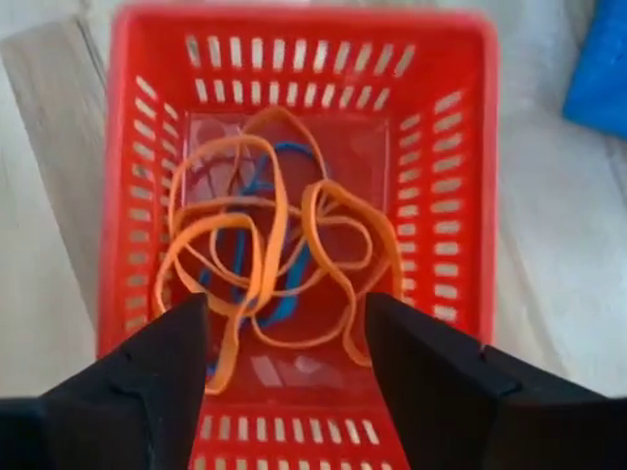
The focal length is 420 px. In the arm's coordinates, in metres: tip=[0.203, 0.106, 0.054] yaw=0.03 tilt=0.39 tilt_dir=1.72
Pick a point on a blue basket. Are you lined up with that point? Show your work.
Blue basket: pixel (617, 90)
Where the gripper would land: (288, 286)
Gap right in the picture ≈ 0.117 m
Gap up in the picture ≈ 0.072 m
Picture right, in the arm's axes = (cos(yaw), sin(yaw)) = (cos(0.03), sin(0.03)) = (1.000, 0.030)
Picture up, in the arm's axes = (-sin(yaw), cos(yaw)) = (-0.030, 1.000)
Move = gap right · picture right + gap up · picture up = 0.117 · (1.000, 0.030) + 0.072 · (-0.030, 1.000) = (0.115, 0.076) m
Goal = tip + move = (0.203, 0.106) + (0.115, 0.076) = (0.318, 0.182) m
Length of the move = √(0.115² + 0.076²) = 0.138 m
Lined up (within 0.02 m)? 0.138 ≥ 0.02, so no
